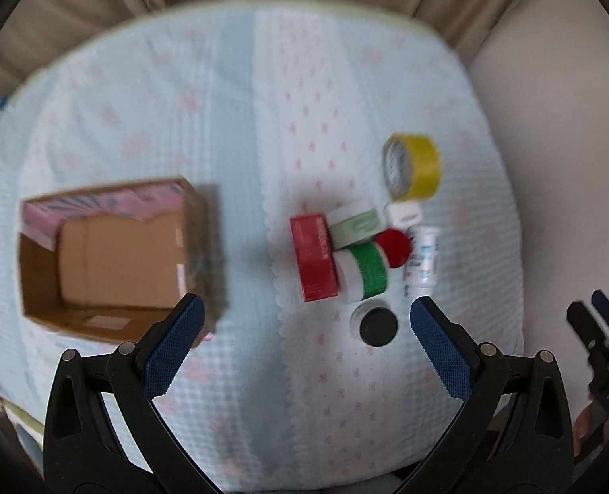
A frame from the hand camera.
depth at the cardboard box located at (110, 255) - 291 mm.
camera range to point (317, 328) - 337 mm.
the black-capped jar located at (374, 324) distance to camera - 306 mm.
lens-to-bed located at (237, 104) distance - 341 mm.
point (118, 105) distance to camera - 303 mm.
